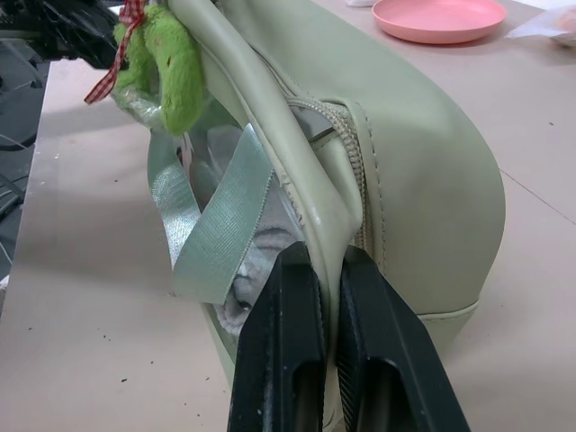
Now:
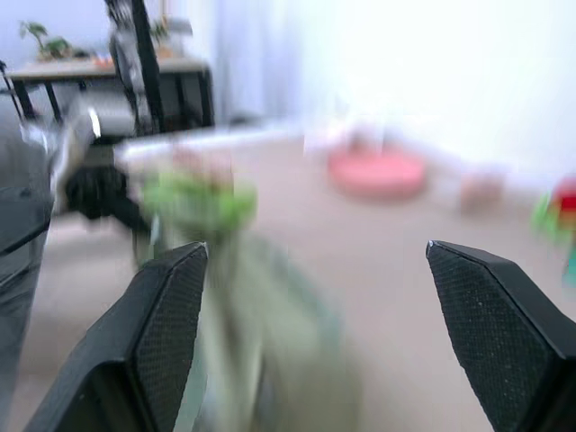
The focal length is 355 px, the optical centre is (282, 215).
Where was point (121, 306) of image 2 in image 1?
on the gripper
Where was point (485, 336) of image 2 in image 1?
on the gripper
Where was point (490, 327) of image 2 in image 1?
on the gripper
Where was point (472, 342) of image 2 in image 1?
on the gripper
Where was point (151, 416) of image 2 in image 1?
on the gripper
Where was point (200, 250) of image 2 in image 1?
on the gripper
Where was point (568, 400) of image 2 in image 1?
on the gripper
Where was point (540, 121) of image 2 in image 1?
out of view
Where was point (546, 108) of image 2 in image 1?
out of view
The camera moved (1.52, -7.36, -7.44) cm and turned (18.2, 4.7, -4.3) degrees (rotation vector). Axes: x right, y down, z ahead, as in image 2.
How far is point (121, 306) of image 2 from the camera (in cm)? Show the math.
Match in image 1: it moves with the camera, so can't triangulate
Estimated depth ≈ 6.6 cm
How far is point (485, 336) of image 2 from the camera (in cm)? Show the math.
Match in image 1: it moves with the camera, so can't triangulate
Estimated depth ≈ 7.4 cm
